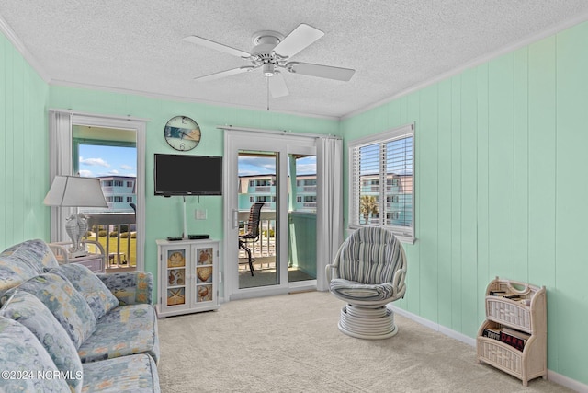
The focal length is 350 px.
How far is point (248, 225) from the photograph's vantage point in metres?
4.69

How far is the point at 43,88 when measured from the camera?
349 centimetres

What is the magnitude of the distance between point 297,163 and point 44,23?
3.23m

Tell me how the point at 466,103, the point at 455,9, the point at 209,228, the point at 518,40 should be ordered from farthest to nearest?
the point at 209,228
the point at 466,103
the point at 518,40
the point at 455,9

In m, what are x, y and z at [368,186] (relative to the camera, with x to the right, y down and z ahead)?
(0.99, -0.13, 4.64)

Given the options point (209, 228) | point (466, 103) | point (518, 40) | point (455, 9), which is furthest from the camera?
point (209, 228)

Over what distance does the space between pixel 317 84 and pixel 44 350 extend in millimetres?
3232

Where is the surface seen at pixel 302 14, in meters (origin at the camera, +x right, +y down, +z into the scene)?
(0.06, -1.18, 2.28)

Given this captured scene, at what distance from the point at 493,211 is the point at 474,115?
0.86 metres

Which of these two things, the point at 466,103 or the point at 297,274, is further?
the point at 297,274

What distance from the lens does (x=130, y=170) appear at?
174 inches

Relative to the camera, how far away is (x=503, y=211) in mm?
2844

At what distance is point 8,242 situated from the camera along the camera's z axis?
2588mm

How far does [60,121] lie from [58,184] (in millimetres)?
867

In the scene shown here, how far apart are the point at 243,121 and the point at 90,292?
287 cm

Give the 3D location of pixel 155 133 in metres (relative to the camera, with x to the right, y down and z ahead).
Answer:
(-1.63, -0.74, 4.14)

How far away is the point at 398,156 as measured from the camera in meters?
4.10

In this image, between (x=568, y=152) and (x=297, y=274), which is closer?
(x=568, y=152)

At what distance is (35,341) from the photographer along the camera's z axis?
4.05 ft

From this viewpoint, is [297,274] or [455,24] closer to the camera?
[455,24]

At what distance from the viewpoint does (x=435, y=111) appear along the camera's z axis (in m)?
3.51

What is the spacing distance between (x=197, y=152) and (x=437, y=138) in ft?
9.07

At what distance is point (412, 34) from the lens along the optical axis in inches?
102
